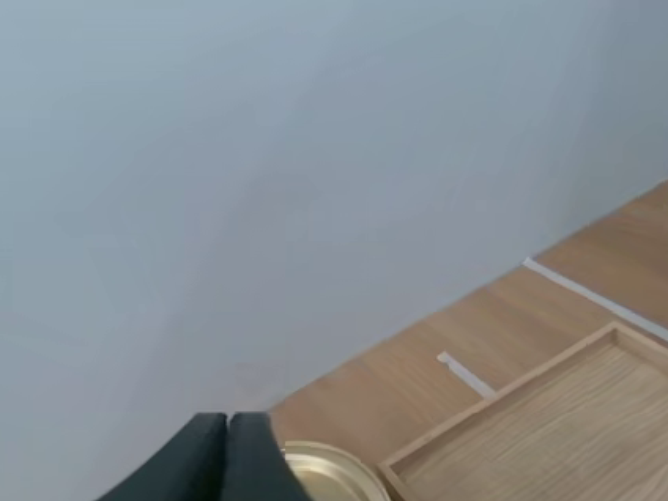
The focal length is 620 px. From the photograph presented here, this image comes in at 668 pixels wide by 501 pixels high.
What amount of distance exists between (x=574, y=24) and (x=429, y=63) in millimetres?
172

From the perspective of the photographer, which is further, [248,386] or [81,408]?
[248,386]

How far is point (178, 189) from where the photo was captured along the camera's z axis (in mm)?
480

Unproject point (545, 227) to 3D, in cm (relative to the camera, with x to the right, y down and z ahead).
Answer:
(23.8, -2.5, 71.2)

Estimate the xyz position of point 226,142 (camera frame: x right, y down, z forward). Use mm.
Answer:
(-85, -85, 484)

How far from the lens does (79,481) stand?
1.770ft

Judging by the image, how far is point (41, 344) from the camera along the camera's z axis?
18.62 inches

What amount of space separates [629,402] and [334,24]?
0.38 meters

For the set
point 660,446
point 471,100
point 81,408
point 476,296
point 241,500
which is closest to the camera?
point 241,500

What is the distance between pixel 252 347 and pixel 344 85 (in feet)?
0.82

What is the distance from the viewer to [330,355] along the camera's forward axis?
62.7 cm

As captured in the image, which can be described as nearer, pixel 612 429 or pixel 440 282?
pixel 612 429

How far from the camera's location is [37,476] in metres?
0.52

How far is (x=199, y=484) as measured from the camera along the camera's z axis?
8.9cm

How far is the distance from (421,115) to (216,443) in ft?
1.63

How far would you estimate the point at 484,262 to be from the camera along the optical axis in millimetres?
686

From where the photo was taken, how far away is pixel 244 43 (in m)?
0.46

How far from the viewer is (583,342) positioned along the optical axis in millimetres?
551

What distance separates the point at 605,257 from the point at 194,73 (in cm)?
46.3

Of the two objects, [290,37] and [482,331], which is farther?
[482,331]

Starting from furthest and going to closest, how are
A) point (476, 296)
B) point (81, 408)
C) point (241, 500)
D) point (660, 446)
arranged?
point (476, 296), point (81, 408), point (660, 446), point (241, 500)

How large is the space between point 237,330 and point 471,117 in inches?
11.75

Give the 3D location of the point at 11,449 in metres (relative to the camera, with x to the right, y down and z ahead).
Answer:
(-0.273, 0.169, 0.495)
